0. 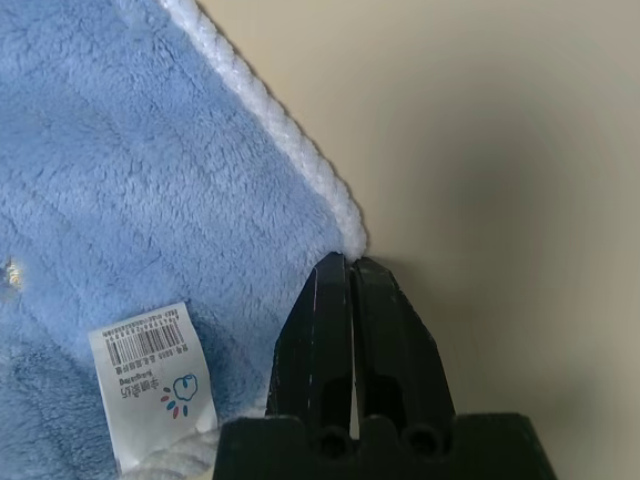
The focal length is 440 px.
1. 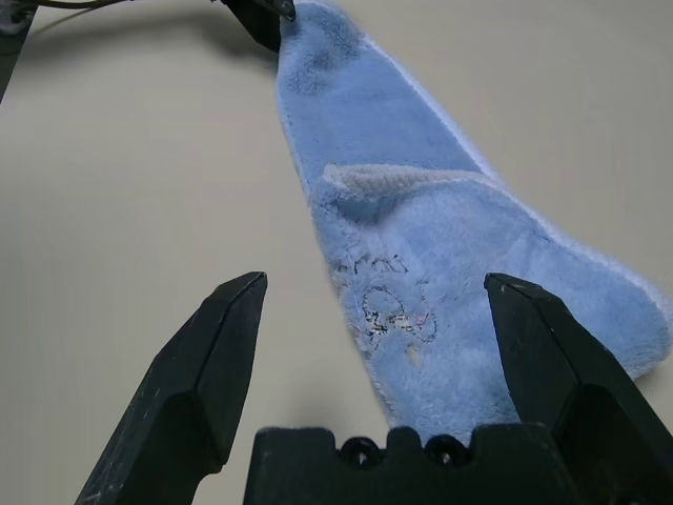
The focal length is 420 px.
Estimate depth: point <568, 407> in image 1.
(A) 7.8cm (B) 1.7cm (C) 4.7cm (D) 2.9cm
A
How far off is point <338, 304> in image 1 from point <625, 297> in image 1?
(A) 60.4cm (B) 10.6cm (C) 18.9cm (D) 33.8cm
B
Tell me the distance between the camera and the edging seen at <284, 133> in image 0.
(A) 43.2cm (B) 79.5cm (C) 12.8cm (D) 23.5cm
C
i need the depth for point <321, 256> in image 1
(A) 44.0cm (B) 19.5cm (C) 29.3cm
B
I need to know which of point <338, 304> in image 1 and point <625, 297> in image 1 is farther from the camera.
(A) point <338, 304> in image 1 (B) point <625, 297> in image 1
A
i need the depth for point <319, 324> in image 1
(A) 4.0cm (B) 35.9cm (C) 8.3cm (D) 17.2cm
D
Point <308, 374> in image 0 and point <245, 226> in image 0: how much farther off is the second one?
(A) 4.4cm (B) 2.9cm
A
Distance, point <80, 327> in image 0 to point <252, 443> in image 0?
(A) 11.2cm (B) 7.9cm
B
